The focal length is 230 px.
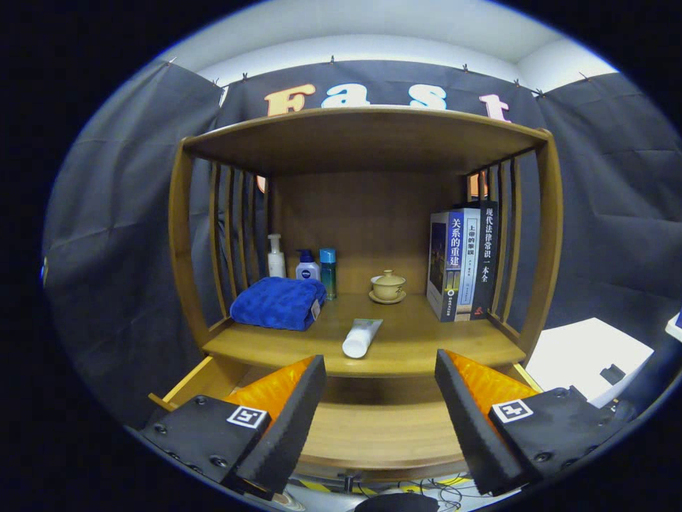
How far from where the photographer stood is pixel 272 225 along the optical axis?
2.228ft

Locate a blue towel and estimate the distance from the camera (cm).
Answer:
(278,302), 52.1 cm

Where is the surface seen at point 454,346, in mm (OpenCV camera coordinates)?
(215, 204, 382)

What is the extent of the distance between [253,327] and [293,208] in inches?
15.25

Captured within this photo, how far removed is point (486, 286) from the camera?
0.455 m

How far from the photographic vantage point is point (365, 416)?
0.343m

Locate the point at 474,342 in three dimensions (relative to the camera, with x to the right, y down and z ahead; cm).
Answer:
(26.5, 20.2, 38.3)

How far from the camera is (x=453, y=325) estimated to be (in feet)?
1.526

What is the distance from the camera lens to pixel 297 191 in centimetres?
65.2

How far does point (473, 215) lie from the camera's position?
0.433 metres

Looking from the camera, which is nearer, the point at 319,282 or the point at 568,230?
the point at 319,282

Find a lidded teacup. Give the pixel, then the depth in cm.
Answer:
[388, 285], 60.5 cm

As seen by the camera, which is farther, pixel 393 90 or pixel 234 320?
pixel 393 90

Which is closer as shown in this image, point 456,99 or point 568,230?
point 568,230

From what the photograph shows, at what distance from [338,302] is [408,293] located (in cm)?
20.9

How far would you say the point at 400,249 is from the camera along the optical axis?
63.8 centimetres

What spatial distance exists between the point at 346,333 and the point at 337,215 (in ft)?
1.196

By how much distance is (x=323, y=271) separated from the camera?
65.3 cm

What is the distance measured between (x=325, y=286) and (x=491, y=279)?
439mm
